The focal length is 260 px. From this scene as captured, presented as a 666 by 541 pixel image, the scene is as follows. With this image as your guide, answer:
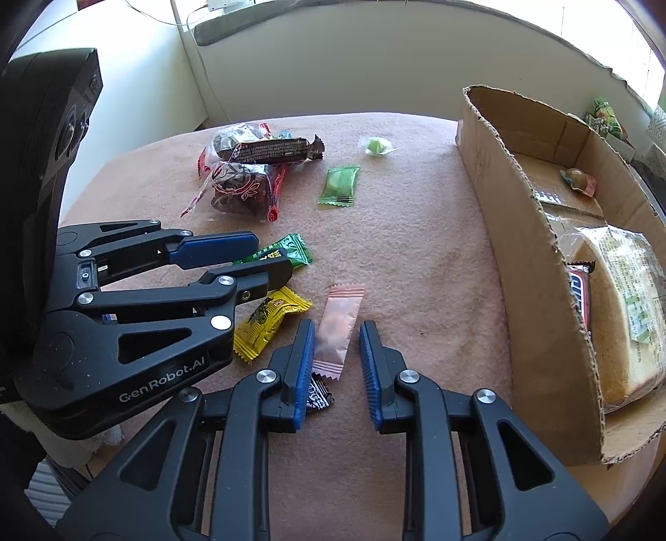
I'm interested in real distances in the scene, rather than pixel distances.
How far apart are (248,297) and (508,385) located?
0.445 feet

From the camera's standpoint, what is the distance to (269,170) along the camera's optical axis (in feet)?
0.549

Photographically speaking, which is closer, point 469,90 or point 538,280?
point 538,280

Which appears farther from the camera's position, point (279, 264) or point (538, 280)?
point (279, 264)

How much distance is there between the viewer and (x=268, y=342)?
12.6cm

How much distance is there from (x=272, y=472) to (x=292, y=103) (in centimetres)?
75.2

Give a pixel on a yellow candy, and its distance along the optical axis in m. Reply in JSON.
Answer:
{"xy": [269, 320], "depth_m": 0.127}

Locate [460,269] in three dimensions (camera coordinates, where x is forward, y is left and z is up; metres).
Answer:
(0.137, -0.073, -0.004)

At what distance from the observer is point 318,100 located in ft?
1.939

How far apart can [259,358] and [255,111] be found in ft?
2.409

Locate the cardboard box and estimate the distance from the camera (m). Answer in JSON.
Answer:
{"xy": [519, 233], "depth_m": 0.096}

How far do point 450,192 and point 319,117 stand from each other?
17.6 cm

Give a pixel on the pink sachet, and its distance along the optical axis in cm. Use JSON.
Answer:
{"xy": [339, 325], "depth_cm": 12.3}

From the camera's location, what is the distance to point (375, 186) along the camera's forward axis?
0.599ft

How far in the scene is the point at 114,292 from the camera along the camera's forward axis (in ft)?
0.225

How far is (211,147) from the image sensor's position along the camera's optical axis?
213 mm

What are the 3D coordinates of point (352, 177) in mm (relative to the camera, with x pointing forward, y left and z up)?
(184, -13, 63)

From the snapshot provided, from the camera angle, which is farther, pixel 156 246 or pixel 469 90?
pixel 469 90

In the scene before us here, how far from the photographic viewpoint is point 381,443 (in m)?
0.092

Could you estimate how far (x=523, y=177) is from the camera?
8.4 centimetres
